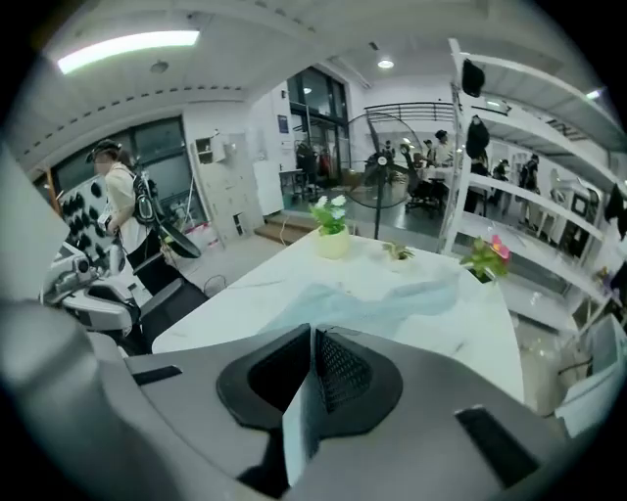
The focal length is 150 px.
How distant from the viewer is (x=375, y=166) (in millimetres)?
1037

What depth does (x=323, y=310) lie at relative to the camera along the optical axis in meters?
0.296

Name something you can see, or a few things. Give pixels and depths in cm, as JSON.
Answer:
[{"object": "towel", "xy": [368, 311], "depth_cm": 28.1}]

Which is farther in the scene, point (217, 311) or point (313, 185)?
point (313, 185)

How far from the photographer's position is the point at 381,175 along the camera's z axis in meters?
1.080

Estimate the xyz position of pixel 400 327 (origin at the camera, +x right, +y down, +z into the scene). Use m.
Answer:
(0.161, 0.139, 0.240)

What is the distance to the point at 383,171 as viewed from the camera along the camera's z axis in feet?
3.426

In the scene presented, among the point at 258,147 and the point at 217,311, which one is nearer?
the point at 217,311

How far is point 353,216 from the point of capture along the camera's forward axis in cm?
219.6

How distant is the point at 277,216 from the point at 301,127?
3.093 m

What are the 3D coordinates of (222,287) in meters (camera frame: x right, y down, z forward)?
(-1.055, 0.388, 1.523)

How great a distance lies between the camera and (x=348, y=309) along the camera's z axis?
292 millimetres

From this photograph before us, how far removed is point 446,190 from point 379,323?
8.574ft

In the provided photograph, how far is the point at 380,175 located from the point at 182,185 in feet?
10.221

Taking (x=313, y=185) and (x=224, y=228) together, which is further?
(x=313, y=185)

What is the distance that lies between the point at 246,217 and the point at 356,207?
2.003 m

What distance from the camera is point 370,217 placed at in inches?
82.57

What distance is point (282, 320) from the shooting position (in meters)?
0.281
